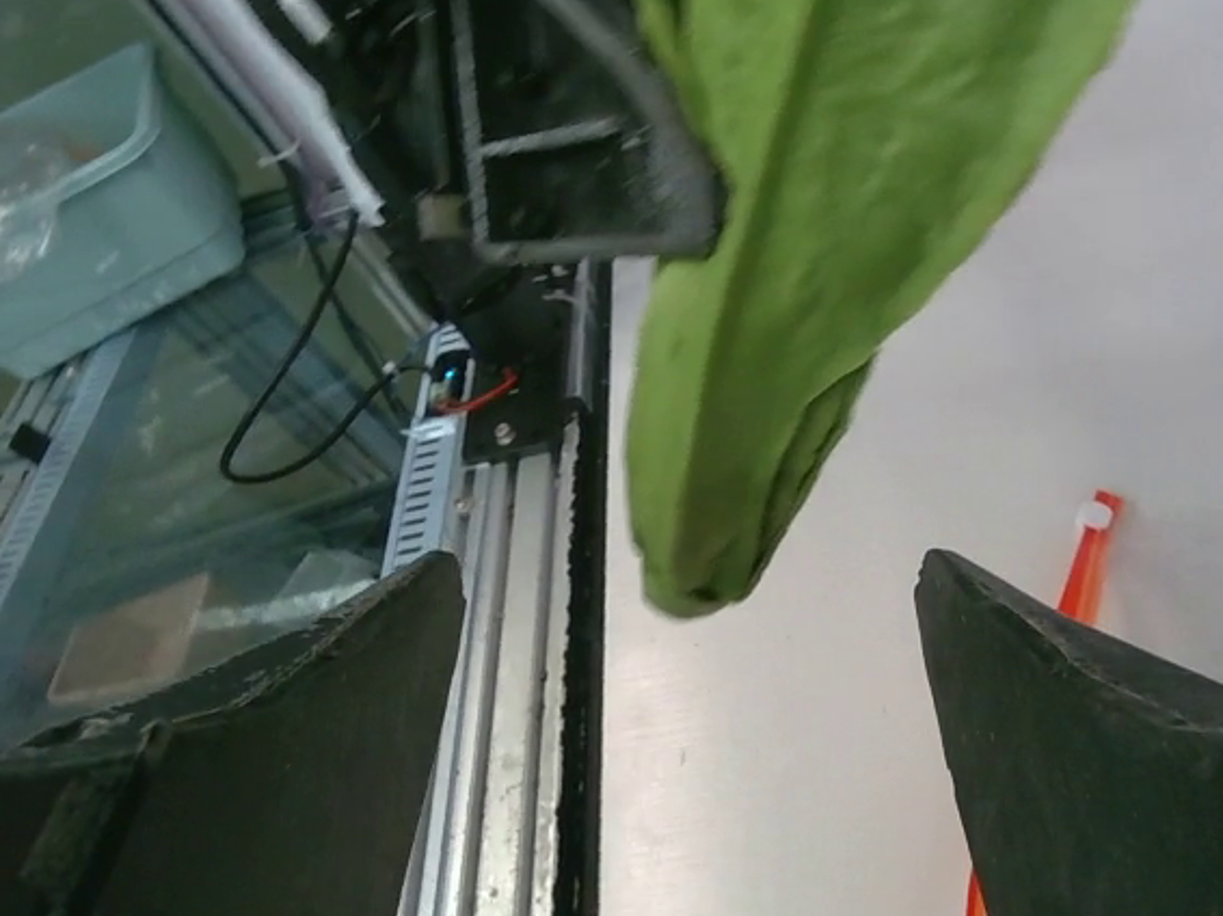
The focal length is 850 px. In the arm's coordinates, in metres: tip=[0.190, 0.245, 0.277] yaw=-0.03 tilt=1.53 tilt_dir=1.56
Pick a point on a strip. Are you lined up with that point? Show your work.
Strip: pixel (1079, 580)
Where the gripper would land, going straight down: (891, 866)
Gap right in the image ≈ 0.105 m
Gap up in the image ≈ 0.116 m
Image right, in the arm's axes = (cos(yaw), sin(yaw)) = (cos(-0.03), sin(-0.03)) = (1.000, -0.030)
Image up, in the arm's axes = (-sin(yaw), cos(yaw)) = (0.030, 1.000)
Move = gap right × image right + gap up × image up = 0.105 × (1.000, -0.030) + 0.116 × (0.030, 1.000) = (0.108, 0.113) m
New position = tip + move = (0.190, 0.245) + (0.108, 0.113) = (0.298, 0.358) m
Distance to move = √(0.108² + 0.113²) = 0.156 m
Lined up (within 0.02 m)? 0.156 ≥ 0.02, so no
